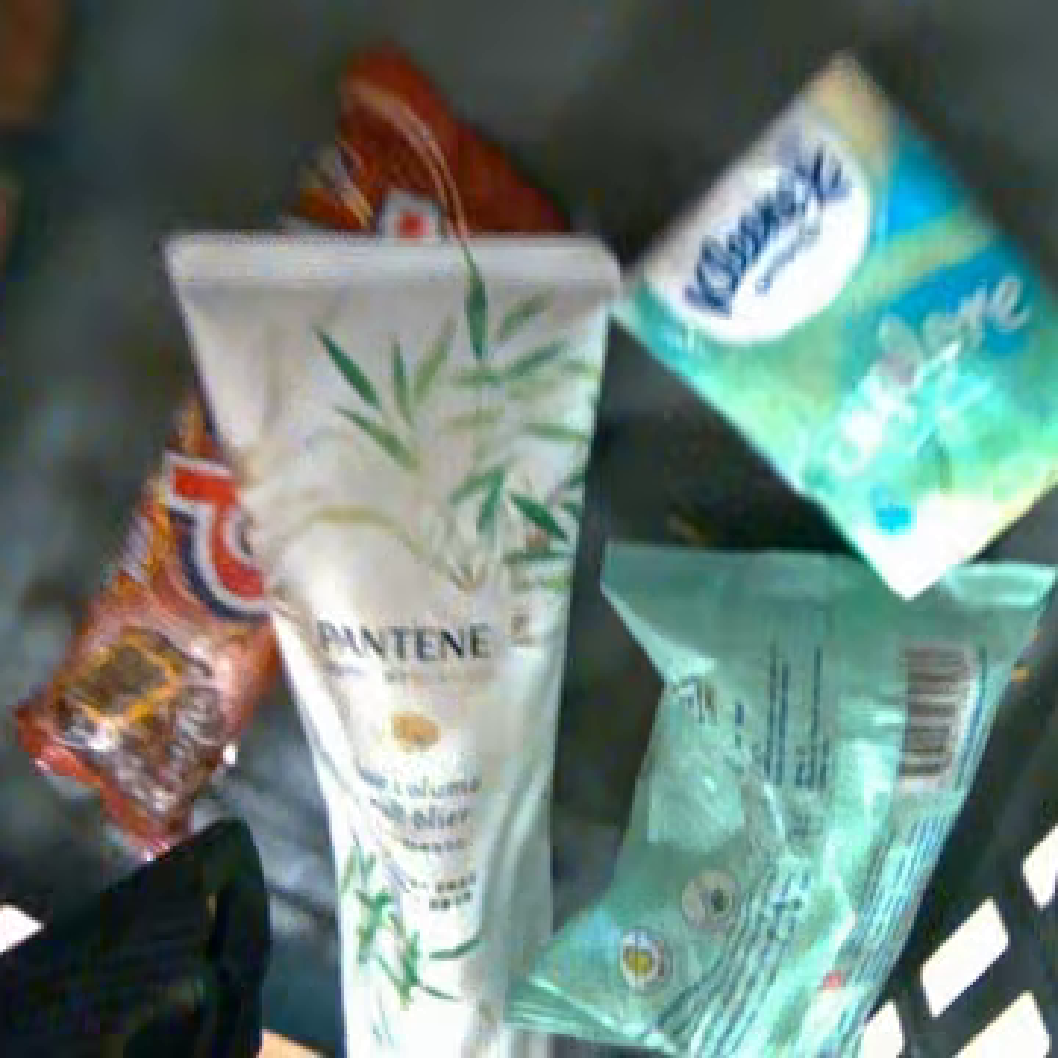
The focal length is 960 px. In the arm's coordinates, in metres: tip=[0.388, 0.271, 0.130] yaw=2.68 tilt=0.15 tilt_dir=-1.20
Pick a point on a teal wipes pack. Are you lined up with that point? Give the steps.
Teal wipes pack: pixel (836, 686)
Going straight down, the gripper lands at: (720, 529)
Error right in the picture ≈ 0.021 m
Error up in the picture ≈ -0.016 m
Picture right, in the arm's axes = (cos(yaw), sin(yaw)) = (cos(2.68), sin(2.68)) = (-0.895, 0.445)
Picture up, in the arm's axes = (-sin(yaw), cos(yaw)) = (-0.445, -0.895)
Move = error right × picture right + error up × picture up = 0.021 × (-0.895, 0.445) + (-0.016) × (-0.445, -0.895) = (-0.012, 0.024) m
Target = tip + move = (0.388, 0.271) + (-0.012, 0.024) = (0.376, 0.295) m
Distance to move = √((-0.012)² + 0.024²) = 0.027 m
Lined up (within 0.02 m)? 0.027 ≥ 0.02, so no
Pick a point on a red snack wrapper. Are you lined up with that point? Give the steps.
Red snack wrapper: pixel (130, 721)
Going straight down, the gripper lands at: (720, 529)
Error right in the picture ≈ -0.120 m
Error up in the picture ≈ -0.043 m
Picture right, in the arm's axes = (cos(yaw), sin(yaw)) = (cos(2.68), sin(2.68)) = (-0.895, 0.445)
Picture up, in the arm's axes = (-sin(yaw), cos(yaw)) = (-0.445, -0.895)
Move = error right × picture right + error up × picture up = -0.120 × (-0.895, 0.445) + (-0.043) × (-0.445, -0.895) = (0.127, -0.015) m
Target = tip + move = (0.388, 0.271) + (0.127, -0.015) = (0.515, 0.256) m
Distance to move = √(0.127² + (-0.015)²) = 0.128 m
Lined up (within 0.02 m)? 0.128 ≥ 0.02, so no
